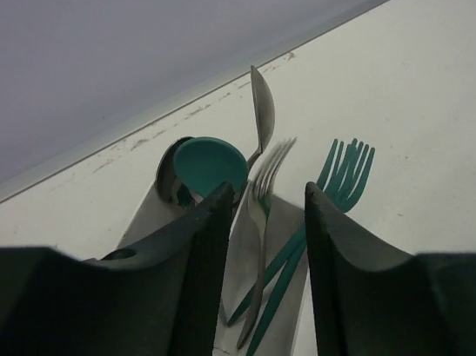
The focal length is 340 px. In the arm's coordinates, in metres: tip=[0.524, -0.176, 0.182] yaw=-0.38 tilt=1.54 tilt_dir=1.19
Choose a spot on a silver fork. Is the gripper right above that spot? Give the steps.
Silver fork: at (259, 204)
Spot straight below the gripper: (266, 310)
Gap right in the picture ≈ -0.005 m
Gap up in the picture ≈ 0.039 m
Picture right, in the arm's axes = (cos(yaw), sin(yaw)) = (cos(-0.38), sin(-0.38)) = (0.929, -0.371)
Picture up, in the arm's axes = (-sin(yaw), cos(yaw)) = (0.371, 0.929)
Move = gap right × picture right + gap up × picture up = -0.005 × (0.929, -0.371) + 0.039 × (0.371, 0.929) = (0.010, 0.038) m
Target = tip + move = (0.524, -0.176) + (0.010, 0.038) = (0.534, -0.138) m
Distance to move = √(0.010² + 0.038²) = 0.039 m
Lined up (within 0.02 m)? 0.039 ≥ 0.02, so no
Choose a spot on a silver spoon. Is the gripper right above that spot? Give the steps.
Silver spoon: at (263, 108)
Spot straight below the gripper: (266, 310)
Gap right in the picture ≈ -0.002 m
Gap up in the picture ≈ 0.059 m
Picture right, in the arm's axes = (cos(yaw), sin(yaw)) = (cos(-0.38), sin(-0.38)) = (0.929, -0.371)
Picture up, in the arm's axes = (-sin(yaw), cos(yaw)) = (0.371, 0.929)
Move = gap right × picture right + gap up × picture up = -0.002 × (0.929, -0.371) + 0.059 × (0.371, 0.929) = (0.020, 0.056) m
Target = tip + move = (0.524, -0.176) + (0.020, 0.056) = (0.544, -0.120) m
Distance to move = √(0.020² + 0.056²) = 0.059 m
Lined up (within 0.02 m)? 0.059 ≥ 0.02, so no
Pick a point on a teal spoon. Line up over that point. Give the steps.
Teal spoon: at (207, 167)
Spot straight below the gripper: (266, 310)
Gap right in the picture ≈ -0.033 m
Gap up in the picture ≈ 0.036 m
Picture right, in the arm's axes = (cos(yaw), sin(yaw)) = (cos(-0.38), sin(-0.38)) = (0.929, -0.371)
Picture up, in the arm's axes = (-sin(yaw), cos(yaw)) = (0.371, 0.929)
Move = gap right × picture right + gap up × picture up = -0.033 × (0.929, -0.371) + 0.036 × (0.371, 0.929) = (-0.017, 0.046) m
Target = tip + move = (0.524, -0.176) + (-0.017, 0.046) = (0.507, -0.130) m
Distance to move = √((-0.017)² + 0.046²) = 0.049 m
Lined up already (within 0.02 m)? 0.049 ≥ 0.02, so no
